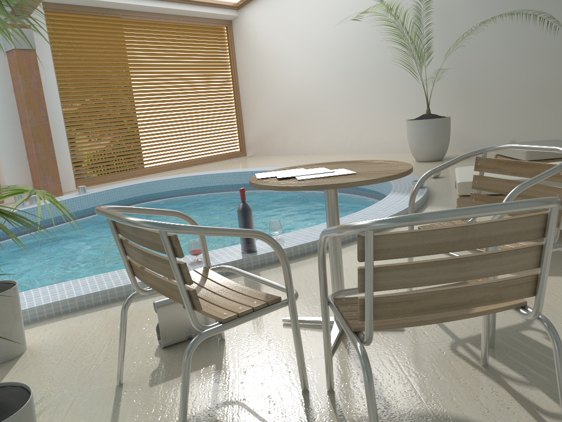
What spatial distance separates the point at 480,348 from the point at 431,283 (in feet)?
2.76

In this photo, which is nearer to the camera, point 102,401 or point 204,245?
point 102,401

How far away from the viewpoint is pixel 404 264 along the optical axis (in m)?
1.26

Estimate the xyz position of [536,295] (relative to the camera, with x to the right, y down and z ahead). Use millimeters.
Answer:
(712, 235, 1356)

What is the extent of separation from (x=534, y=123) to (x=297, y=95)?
455 centimetres

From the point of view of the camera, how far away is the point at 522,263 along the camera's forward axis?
51.8 inches

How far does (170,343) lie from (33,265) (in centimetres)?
322

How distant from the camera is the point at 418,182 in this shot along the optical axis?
2398 mm

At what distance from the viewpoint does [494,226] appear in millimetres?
1252

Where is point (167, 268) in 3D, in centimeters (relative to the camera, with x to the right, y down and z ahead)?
(-36, 18, 153)

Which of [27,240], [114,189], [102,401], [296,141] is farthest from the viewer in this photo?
[296,141]

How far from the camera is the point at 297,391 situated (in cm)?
177

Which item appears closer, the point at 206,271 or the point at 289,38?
the point at 206,271

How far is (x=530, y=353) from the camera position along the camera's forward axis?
1.87 metres

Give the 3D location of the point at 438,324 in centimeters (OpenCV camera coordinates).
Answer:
(70, 51, 217)

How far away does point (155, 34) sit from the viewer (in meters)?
9.54

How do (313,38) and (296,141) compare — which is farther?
(296,141)

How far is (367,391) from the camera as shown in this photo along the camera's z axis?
1276 mm

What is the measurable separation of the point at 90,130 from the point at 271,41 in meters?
4.12

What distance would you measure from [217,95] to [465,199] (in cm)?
858

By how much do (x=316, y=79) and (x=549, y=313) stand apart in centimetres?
811

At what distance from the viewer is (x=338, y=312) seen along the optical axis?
5.09 feet

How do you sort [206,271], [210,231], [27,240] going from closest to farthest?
[210,231] < [206,271] < [27,240]
